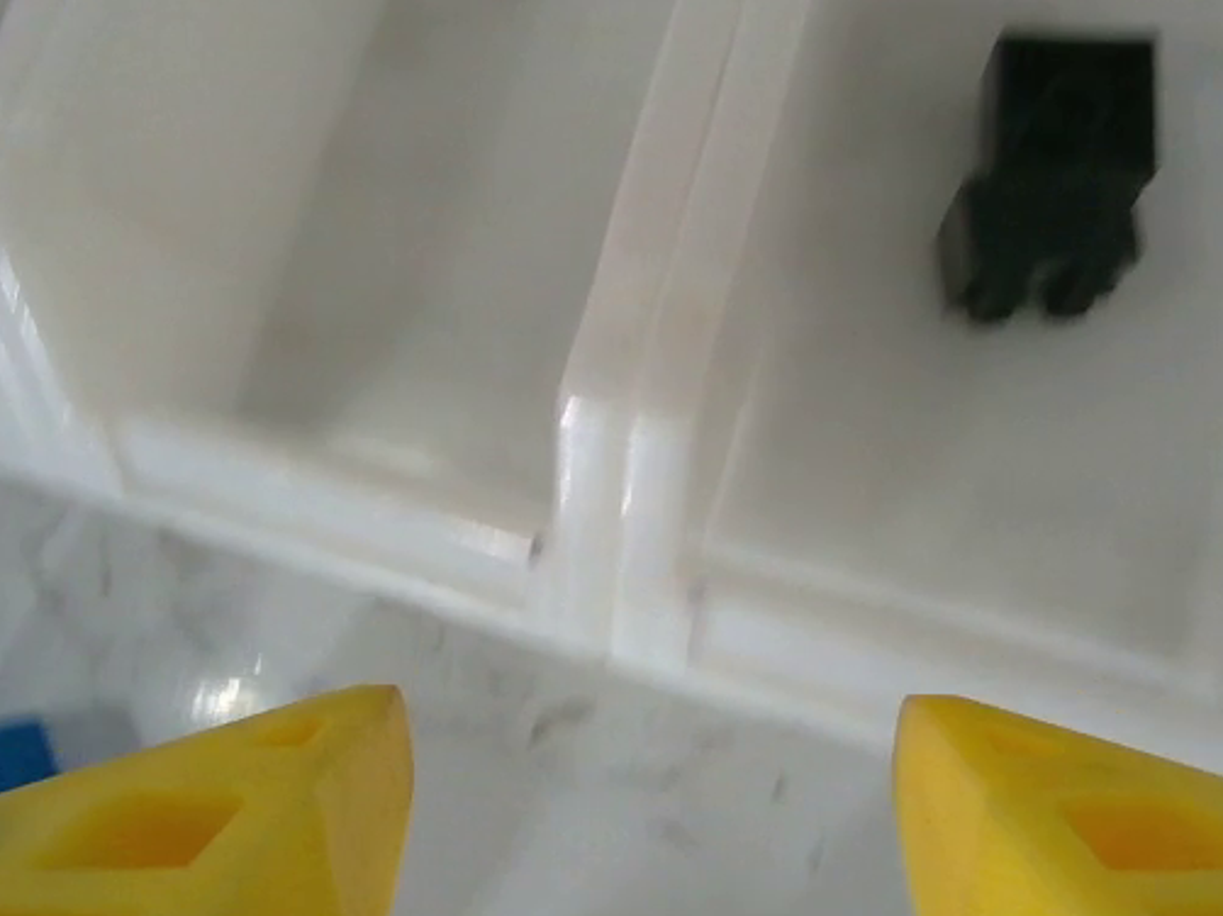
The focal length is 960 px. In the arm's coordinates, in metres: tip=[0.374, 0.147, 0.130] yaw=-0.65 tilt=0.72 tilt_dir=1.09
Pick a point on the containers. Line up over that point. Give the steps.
Containers: pixel (602, 486)
Where the gripper would land: (723, 696)
Error right in the image ≈ -0.016 m
Error up in the image ≈ 0.032 m
Image right, in the arm's axes = (cos(yaw), sin(yaw)) = (cos(-0.65), sin(-0.65)) = (0.796, -0.605)
Image up, in the arm's axes = (-sin(yaw), cos(yaw)) = (0.605, 0.796)
Move = error right · image right + error up · image up = -0.016 · (0.796, -0.605) + 0.032 · (0.605, 0.796) = (0.007, 0.035) m
Goal = tip + move = (0.374, 0.147) + (0.007, 0.035) = (0.381, 0.182) m
Length of the move = √(0.007² + 0.035²) = 0.036 m
Already lined up (within 0.02 m)? 0.036 ≥ 0.02, so no
